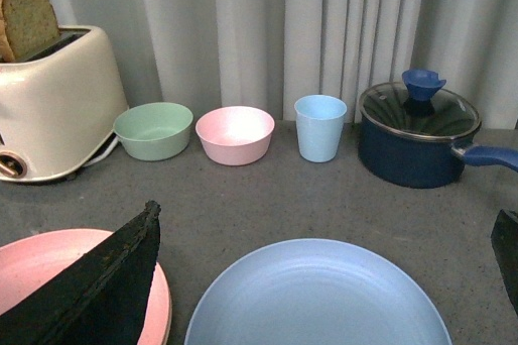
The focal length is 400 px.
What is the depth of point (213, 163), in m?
0.590
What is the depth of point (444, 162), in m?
0.527
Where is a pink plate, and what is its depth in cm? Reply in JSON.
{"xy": [11, 271], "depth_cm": 39.4}
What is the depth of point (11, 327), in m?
0.062
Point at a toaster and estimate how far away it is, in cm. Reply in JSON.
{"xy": [44, 110], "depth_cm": 48.9}
